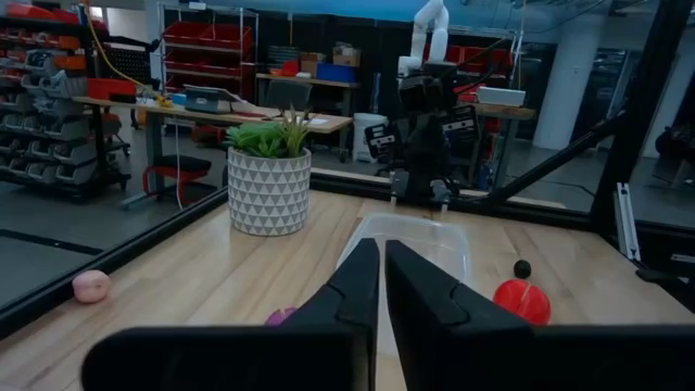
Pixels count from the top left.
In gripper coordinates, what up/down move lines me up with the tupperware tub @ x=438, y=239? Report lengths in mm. Down 147 millimeters.
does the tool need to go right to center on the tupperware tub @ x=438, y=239 Yes.
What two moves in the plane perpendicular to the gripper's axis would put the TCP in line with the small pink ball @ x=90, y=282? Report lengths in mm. Left 286 millimeters, then down 154 millimeters.
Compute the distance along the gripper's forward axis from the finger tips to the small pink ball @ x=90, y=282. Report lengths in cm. Around 21.8 centimeters.
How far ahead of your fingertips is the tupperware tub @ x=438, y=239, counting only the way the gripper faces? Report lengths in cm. Around 31.0 centimeters.
